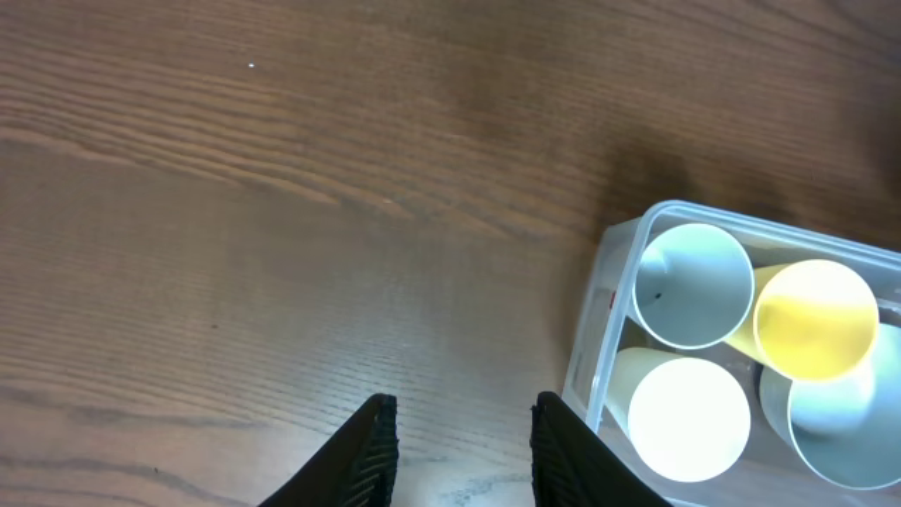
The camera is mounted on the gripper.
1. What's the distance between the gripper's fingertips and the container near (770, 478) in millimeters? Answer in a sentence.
The container is located 415 mm from the end effector's fingertips.
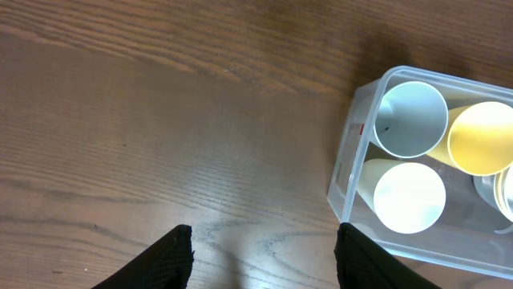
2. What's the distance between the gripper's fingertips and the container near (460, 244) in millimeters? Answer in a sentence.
The container near (460, 244) is located 424 mm from the end effector's fingertips.
